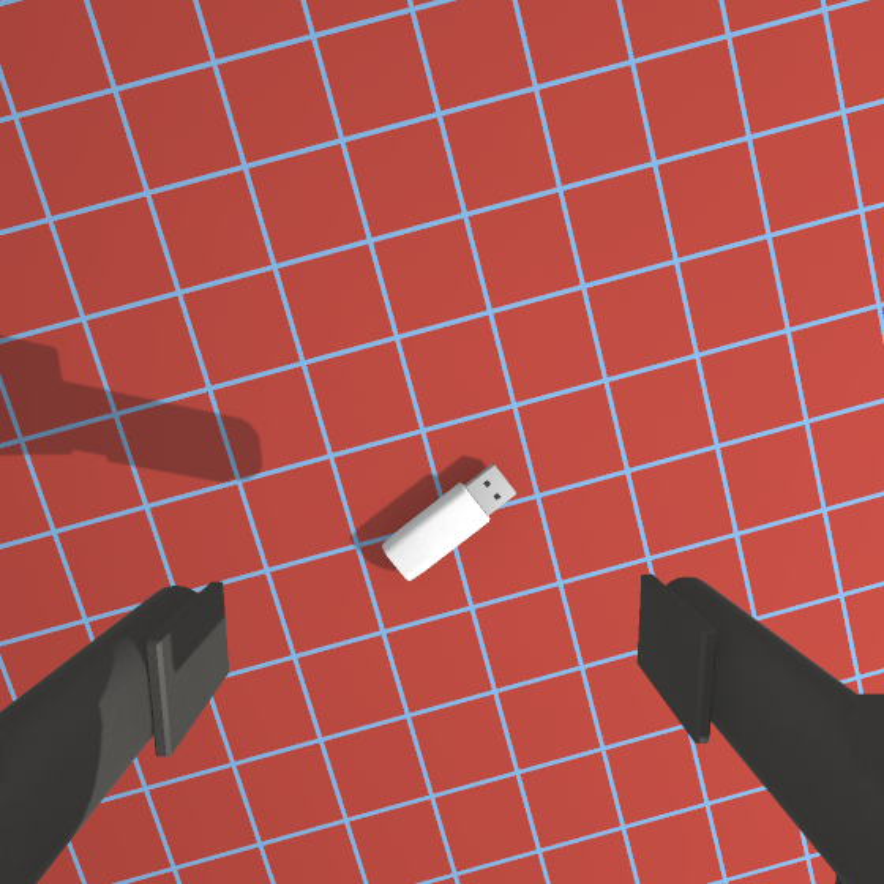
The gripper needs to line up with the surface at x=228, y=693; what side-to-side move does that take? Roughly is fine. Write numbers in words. seven centimetres to the left
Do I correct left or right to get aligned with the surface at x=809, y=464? right
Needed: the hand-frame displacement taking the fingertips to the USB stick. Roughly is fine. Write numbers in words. zero centimetres to the right / zero centimetres up / six centimetres forward
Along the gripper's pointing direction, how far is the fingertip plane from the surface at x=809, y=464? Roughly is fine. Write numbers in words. seven centimetres
